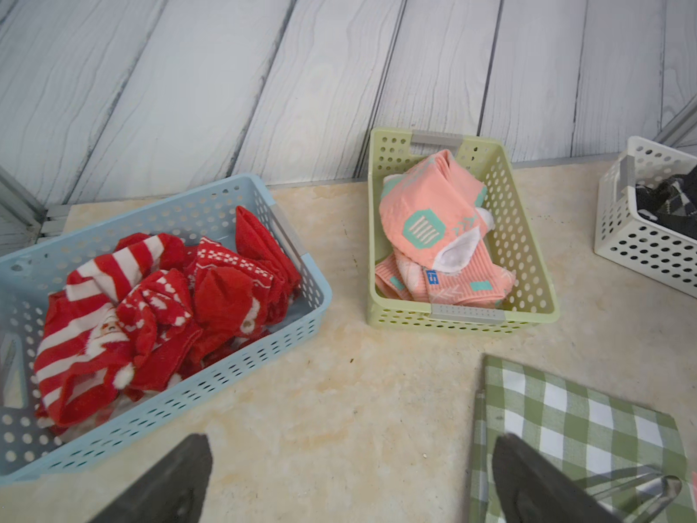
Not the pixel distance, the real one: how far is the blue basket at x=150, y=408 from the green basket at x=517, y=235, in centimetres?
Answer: 45.0cm
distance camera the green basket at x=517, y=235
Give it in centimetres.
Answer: 39.6cm
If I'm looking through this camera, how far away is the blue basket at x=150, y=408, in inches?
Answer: 9.6in
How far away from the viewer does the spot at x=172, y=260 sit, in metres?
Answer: 0.339m
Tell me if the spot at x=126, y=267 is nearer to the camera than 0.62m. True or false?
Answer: true
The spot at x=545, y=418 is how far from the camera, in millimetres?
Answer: 320mm
